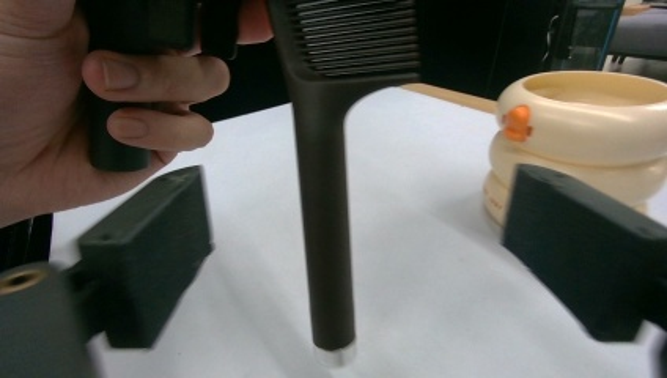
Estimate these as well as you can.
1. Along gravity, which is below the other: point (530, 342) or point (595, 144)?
point (530, 342)
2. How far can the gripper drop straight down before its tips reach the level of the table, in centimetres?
around 10.4 centimetres
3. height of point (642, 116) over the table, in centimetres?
around 9.8 centimetres
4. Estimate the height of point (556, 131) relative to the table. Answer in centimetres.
around 8.8 centimetres
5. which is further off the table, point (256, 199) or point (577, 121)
point (577, 121)
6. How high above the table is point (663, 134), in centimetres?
around 8.9 centimetres
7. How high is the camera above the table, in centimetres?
around 16.9 centimetres
